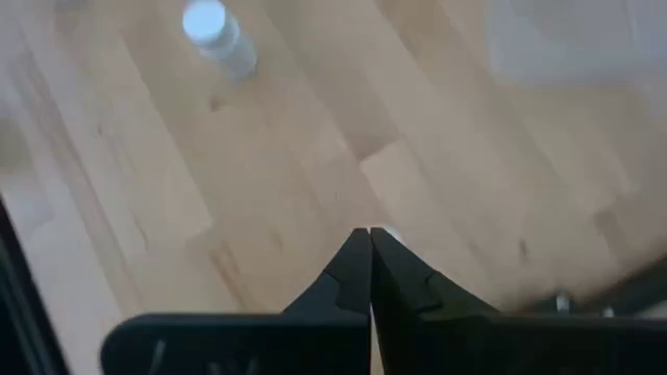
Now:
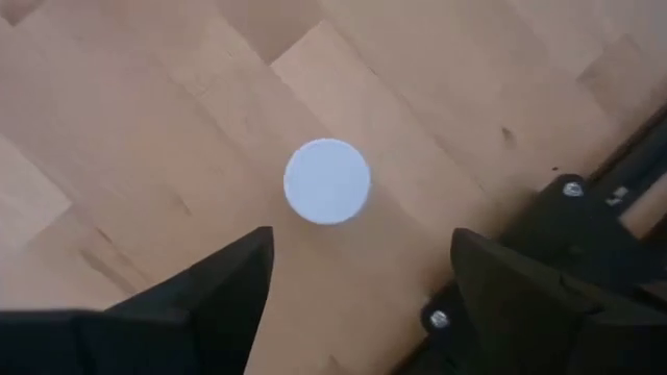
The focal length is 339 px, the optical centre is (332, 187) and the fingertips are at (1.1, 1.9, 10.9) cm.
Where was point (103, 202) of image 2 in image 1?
[231, 225]
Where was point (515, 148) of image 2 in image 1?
[527, 259]
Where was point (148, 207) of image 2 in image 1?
[258, 237]
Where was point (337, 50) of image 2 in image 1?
[406, 161]
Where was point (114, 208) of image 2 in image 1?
[237, 231]
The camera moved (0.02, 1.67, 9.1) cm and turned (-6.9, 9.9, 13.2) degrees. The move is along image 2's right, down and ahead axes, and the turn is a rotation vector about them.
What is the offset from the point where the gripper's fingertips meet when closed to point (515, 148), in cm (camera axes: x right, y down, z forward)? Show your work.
In image 1: (527, 259)
Lens distortion: small
With the camera's turn undone = (527, 259) rotated by (6.9, -9.9, -13.2) degrees = (460, 178)
Shift in x = 460 − 515 = -55 px
Pixels from centre = 460 − 332 = 128 px
Depth = (focal length × move right − pixels from centre × move ahead) ÷ shift = (339 × 0.02 − 128 × 9.1) ÷ (-55) = (6.78 − 1164.8) ÷ (-55) = -1158.02 ÷ (-55) = 21.1 cm
Right of the camera = (x − centre x) × depth ÷ focal length = (515 − 332) × 21.1 ÷ 339 = 11.4 cm
Down from the camera = (y − centre y) × depth ÷ focal length = (148 − 187) × 21.1 ÷ 339 = -2.4 cm
Offset = (right, down, depth) − fingertips = (11.4, -2.4, 21.1) − (1.1, 1.9, 10.9) = (10.3, -4.3, 10.2) cm
Between the fingers? no
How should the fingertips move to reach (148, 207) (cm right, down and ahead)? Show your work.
In image 1: (258, 237)
Lens distortion: small
With the camera's turn undone = (258, 237) rotated by (6.9, -9.9, -13.2) degrees = (205, 221)
Shift in x = 205 − 148 = 57 px
Pixels from centre = 205 − 332 = -127 px
Depth = (focal length × move right − pixels from centre × move ahead) ÷ shift = (339 × 0.02 − (-127) × 9.1) ÷ 57 = (6.78 − (-1155.7)) ÷ 57 = 1162.48 ÷ 57 = 20.4 cm
Right of the camera = (x − centre x) × depth ÷ focal length = (148 − 332) × 20.4 ÷ 339 = -11.1 cm
Down from the camera = (y − centre y) × depth ÷ focal length = (207 − 187) × 20.4 ÷ 339 = 1.2 cm
Offset = (right, down, depth) − fingertips = (-11.1, 1.2, 20.4) − (1.1, 1.9, 10.9) = (-12.2, -0.7, 9.5) cm
Between the fingers? no
